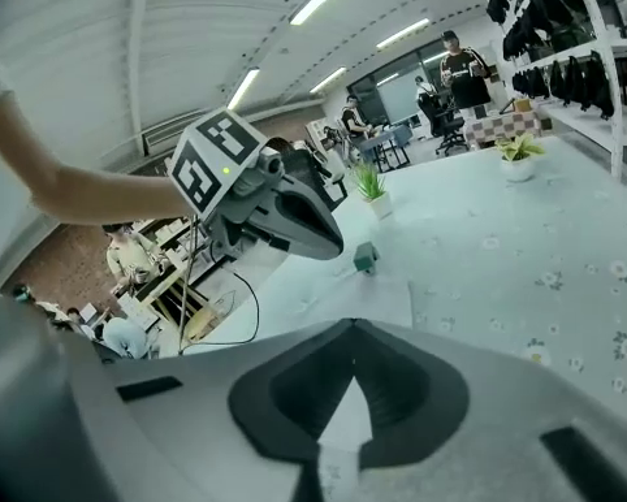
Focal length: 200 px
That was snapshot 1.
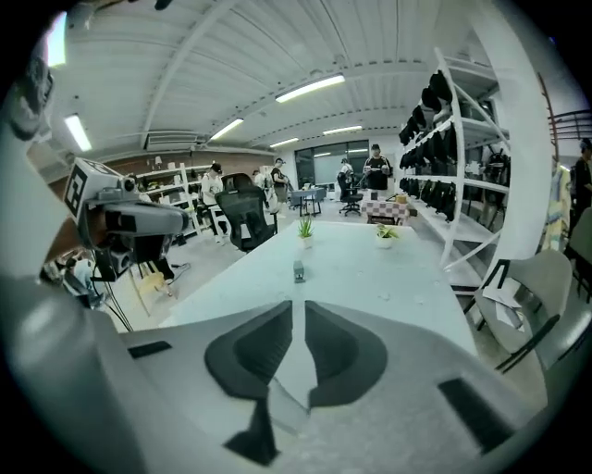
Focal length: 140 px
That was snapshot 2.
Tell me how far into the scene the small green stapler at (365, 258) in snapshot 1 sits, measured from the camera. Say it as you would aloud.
twenty-four centimetres
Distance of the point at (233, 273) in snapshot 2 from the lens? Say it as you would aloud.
forty-one centimetres
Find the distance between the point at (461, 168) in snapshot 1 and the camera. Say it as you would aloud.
thirty-seven centimetres
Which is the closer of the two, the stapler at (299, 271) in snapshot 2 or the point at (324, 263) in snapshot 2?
the stapler at (299, 271) in snapshot 2
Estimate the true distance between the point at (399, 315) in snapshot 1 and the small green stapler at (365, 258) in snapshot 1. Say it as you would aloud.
eight centimetres
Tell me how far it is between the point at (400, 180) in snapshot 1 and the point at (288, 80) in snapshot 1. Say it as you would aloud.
five hundred twenty centimetres
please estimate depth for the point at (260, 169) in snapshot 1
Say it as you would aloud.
twenty centimetres
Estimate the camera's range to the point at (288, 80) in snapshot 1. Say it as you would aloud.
three hundred seventy-eight centimetres
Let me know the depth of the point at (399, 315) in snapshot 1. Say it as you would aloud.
nineteen centimetres
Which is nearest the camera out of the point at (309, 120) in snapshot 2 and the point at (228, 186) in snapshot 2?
the point at (228, 186) in snapshot 2
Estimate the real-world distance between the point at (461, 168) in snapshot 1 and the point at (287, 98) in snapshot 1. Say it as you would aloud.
five hundred sixty-two centimetres
